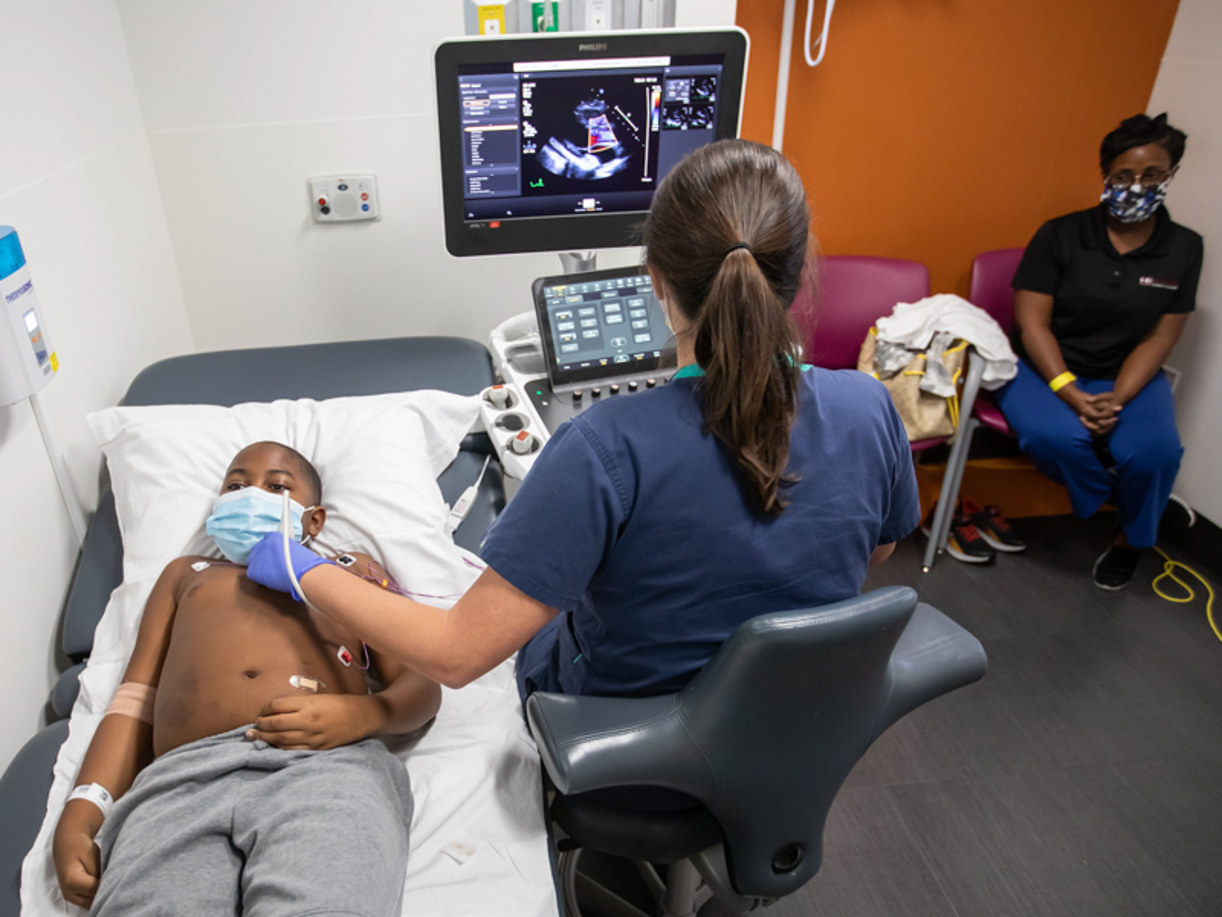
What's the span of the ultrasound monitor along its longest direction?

0.57 metres

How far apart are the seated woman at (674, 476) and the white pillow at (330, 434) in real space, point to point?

0.94 metres

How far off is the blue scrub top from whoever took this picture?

1.33 metres

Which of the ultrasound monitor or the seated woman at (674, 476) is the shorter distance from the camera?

the seated woman

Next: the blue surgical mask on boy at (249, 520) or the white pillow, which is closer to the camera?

the blue surgical mask on boy

